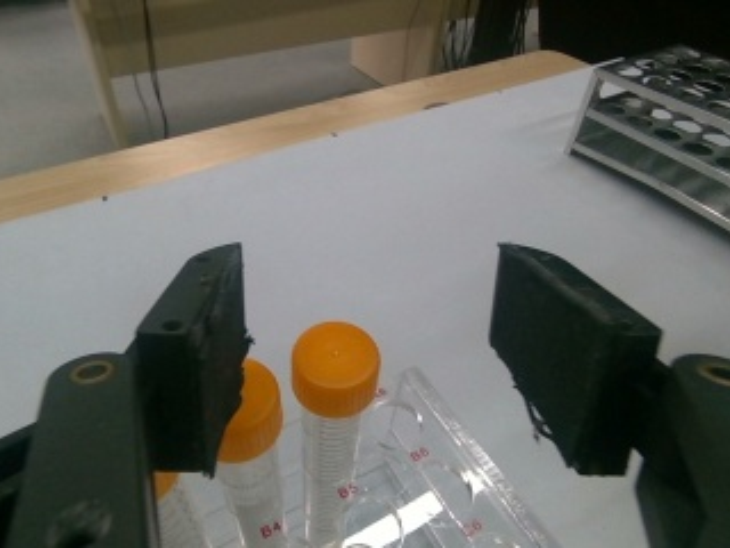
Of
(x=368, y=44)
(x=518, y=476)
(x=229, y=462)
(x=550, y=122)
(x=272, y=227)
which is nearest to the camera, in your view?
(x=229, y=462)

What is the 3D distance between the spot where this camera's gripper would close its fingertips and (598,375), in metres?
0.053

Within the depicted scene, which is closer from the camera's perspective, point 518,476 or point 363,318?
point 518,476

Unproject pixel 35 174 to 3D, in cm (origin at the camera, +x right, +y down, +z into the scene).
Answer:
(-28.7, -8.7, 40.5)

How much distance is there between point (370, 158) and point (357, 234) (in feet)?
0.328

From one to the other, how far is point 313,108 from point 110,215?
26.1 cm

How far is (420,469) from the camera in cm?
15.1

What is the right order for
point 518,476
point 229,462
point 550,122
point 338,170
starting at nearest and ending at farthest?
point 229,462, point 518,476, point 338,170, point 550,122

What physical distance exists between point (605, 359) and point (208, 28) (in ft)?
5.088

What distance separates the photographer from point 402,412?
164 millimetres

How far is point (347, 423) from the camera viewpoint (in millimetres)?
118

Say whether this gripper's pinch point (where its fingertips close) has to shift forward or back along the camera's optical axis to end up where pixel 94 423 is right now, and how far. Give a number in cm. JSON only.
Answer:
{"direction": "back", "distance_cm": 5.7}

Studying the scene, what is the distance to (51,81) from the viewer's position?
2.097m

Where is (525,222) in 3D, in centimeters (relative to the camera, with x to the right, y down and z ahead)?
(11.3, -3.6, 36.2)

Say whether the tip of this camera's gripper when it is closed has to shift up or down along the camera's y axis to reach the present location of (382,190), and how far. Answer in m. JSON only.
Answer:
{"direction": "up", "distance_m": 0.066}

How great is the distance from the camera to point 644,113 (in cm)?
39.0

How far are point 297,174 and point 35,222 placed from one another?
0.194 m

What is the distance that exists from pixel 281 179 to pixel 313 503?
28.6cm

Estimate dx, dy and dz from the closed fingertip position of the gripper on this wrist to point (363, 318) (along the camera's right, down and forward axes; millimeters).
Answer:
(-1, 24, 174)

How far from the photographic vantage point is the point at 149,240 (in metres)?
0.322

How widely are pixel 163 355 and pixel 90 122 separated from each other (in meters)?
2.124

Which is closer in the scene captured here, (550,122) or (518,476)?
(518,476)

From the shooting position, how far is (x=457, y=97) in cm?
55.9

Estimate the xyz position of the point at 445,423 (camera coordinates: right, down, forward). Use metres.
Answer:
(0.025, 0.048, 0.161)

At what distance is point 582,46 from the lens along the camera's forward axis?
1316 mm

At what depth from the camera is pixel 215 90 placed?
6.675 ft

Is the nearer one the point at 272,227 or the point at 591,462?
the point at 591,462
